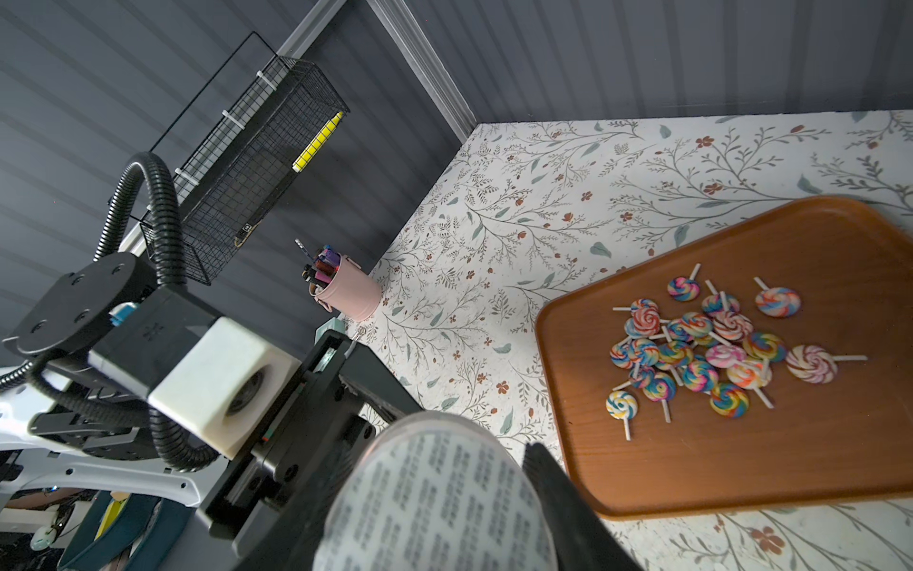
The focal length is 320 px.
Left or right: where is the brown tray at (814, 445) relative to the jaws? right
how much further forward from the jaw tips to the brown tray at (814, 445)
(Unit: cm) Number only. 9.8
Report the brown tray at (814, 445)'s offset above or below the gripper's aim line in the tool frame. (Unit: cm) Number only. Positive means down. 11.6
